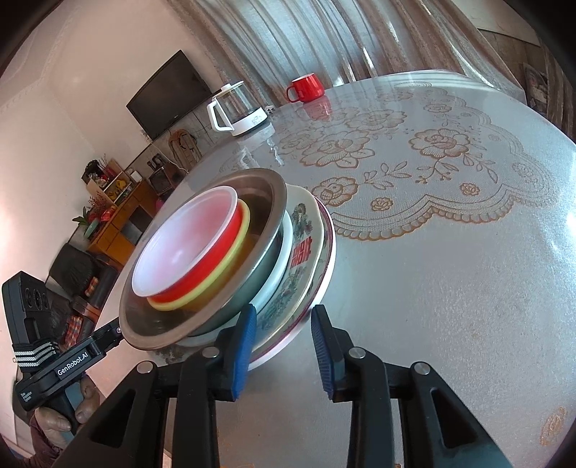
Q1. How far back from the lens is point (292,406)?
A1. approx. 0.115 m

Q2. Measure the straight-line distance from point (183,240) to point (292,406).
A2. approx. 0.173 m

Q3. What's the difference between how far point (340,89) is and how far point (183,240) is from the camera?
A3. approx. 0.362 m

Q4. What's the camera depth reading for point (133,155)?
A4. approx. 2.227 m

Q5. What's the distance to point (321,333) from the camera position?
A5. approx. 0.090 m

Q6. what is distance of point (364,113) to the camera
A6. approx. 0.351 m

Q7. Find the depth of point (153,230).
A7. approx. 0.466 m

